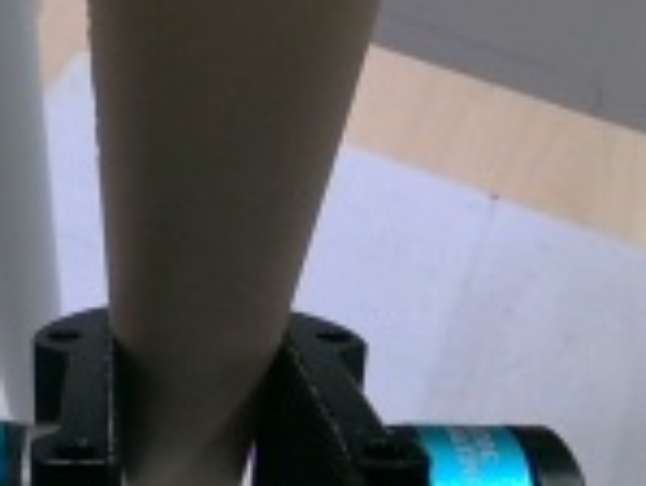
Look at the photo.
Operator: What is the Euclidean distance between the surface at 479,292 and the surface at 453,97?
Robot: Roughly 14.6 cm in a straight line.
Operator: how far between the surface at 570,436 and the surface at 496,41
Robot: Roughly 123.7 cm.
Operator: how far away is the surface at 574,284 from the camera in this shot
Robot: I'd say 53.0 cm.
